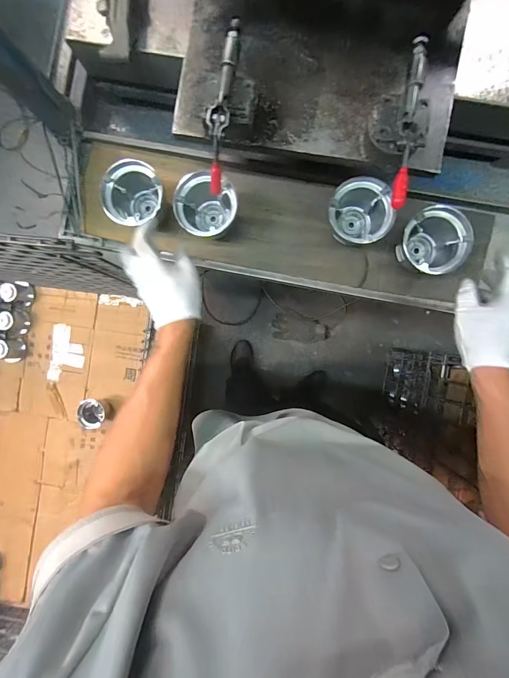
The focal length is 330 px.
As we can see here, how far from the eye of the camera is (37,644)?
0.551 ft

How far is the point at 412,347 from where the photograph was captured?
129.8cm

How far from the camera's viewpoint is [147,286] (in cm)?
43.0

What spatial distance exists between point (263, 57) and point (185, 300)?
0.329 meters

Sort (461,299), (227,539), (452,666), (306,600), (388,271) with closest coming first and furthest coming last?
(452,666), (306,600), (227,539), (461,299), (388,271)

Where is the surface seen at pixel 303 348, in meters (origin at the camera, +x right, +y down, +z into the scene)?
(0.200, 0.038, 1.341)

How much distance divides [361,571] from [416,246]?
49.0 cm

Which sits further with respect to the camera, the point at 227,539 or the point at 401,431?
the point at 401,431

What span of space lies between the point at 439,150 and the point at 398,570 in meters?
0.459

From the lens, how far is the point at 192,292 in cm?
43.1

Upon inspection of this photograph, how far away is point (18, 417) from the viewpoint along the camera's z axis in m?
1.151

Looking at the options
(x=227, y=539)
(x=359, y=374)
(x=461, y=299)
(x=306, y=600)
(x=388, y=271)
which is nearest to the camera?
(x=306, y=600)

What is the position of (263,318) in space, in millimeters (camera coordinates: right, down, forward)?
(38, -82, 1344)

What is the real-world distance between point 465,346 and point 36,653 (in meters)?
0.451

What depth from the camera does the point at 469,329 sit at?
38.6 cm

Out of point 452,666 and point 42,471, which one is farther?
point 42,471

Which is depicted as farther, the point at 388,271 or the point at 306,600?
the point at 388,271

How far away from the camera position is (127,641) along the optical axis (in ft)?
0.507

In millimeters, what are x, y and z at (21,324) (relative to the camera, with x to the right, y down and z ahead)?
(-799, -51, 1122)

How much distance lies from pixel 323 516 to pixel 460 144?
25.58 inches

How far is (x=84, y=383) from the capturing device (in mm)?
1140

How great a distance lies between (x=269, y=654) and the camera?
0.501 feet

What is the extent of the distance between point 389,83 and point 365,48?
0.056 m
